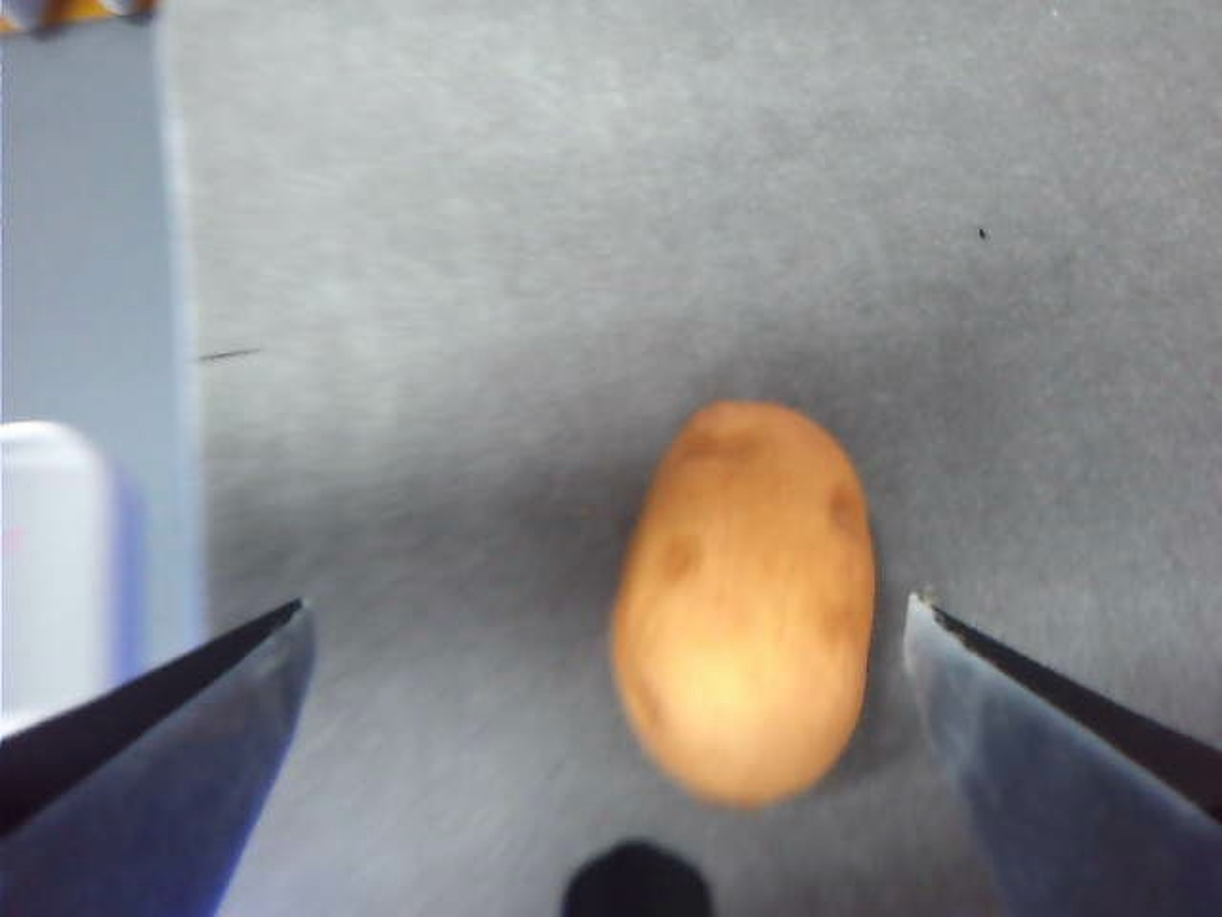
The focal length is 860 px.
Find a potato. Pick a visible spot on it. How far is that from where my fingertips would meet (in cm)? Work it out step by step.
Where the fingertips would meet: pixel (625, 621), depth ~ 13.4 cm
Potato: pixel (745, 606), depth ~ 18.5 cm
Forward = object depth - fingertip depth = 18.5 - 13.4 = 5.1 cm
Right of the fingertips ~ 2.6 cm
Down from the fingertips ~ 0.7 cm
Total distance = sqrt(forward**2 + right**2 + down**2) = sqrt(5.1**2 + 2.6**2 + 0.7**2) = 5.8 cm
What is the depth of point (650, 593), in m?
0.194
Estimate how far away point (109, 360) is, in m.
0.269
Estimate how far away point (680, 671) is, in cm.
18.6
